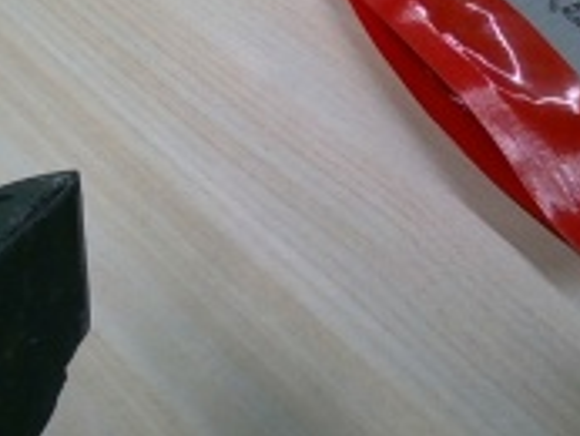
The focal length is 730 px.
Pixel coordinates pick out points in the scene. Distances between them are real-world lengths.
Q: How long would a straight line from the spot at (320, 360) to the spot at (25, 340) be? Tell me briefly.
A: Approximately 0.059 metres.
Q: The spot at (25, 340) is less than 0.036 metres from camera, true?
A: no
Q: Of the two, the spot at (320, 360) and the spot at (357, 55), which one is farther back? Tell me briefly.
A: the spot at (357, 55)
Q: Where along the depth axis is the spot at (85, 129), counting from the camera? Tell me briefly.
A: It's roughly 0.152 metres from the lens.
